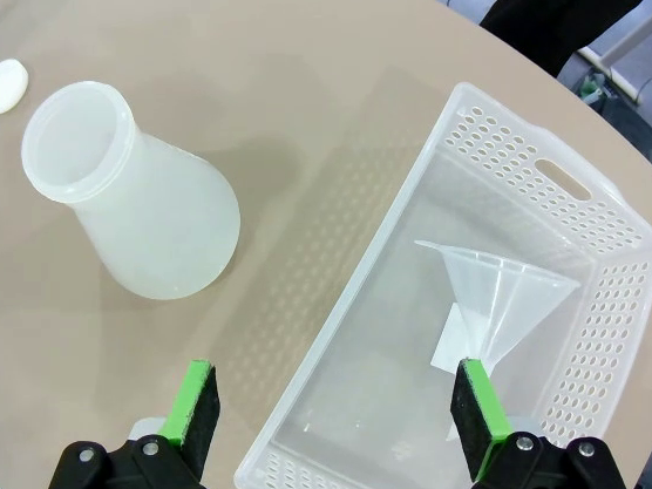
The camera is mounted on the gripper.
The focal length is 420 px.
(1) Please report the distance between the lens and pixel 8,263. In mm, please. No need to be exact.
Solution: 278 mm.
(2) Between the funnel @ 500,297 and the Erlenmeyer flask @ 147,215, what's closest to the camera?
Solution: The Erlenmeyer flask.
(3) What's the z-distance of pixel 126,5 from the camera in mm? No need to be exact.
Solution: 324 mm.
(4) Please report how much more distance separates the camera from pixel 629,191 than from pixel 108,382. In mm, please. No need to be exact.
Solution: 74 mm.
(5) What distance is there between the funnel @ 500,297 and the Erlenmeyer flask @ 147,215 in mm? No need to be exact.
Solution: 261 mm.
